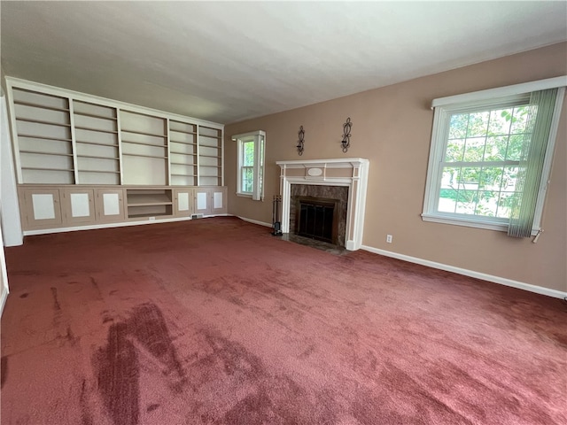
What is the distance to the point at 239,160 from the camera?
6445mm

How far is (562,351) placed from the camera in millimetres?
1728

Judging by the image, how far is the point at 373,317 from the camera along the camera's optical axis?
6.77 feet

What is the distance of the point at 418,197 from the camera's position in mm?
3424

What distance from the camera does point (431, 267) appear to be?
3.32 metres

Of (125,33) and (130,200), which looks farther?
(130,200)

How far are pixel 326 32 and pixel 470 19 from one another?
1.29 m

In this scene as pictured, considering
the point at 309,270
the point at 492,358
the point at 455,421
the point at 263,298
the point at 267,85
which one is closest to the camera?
the point at 455,421

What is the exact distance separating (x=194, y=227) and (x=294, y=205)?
234cm

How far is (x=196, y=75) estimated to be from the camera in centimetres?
348

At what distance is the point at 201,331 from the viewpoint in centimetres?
178

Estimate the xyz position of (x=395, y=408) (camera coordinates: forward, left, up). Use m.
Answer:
(1.23, -0.59, -1.03)

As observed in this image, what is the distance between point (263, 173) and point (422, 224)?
368cm

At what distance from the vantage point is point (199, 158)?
6652 millimetres

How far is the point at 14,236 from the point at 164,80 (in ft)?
10.9

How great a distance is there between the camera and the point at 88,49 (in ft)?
9.29

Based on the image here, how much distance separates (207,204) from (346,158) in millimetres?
4215

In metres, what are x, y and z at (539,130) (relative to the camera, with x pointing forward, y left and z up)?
(2.50, -2.72, 0.87)

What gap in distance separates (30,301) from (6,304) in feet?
0.51

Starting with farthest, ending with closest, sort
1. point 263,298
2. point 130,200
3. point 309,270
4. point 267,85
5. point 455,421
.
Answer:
point 130,200, point 267,85, point 309,270, point 263,298, point 455,421

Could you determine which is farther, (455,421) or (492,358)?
(492,358)

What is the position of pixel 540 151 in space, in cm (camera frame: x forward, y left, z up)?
(250, -275, 65)

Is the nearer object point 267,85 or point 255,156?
point 267,85
